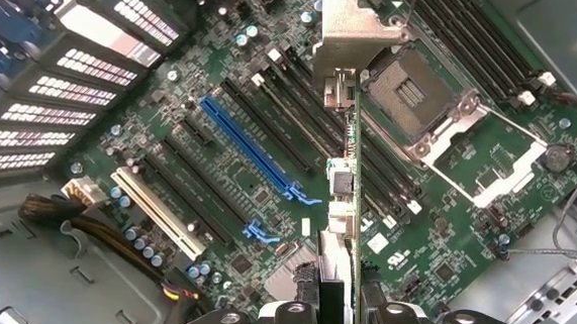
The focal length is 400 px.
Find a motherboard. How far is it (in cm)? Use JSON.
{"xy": [216, 172], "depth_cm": 29.9}
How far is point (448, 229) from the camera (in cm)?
30.8
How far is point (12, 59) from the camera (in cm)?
18.4
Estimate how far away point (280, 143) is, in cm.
29.1
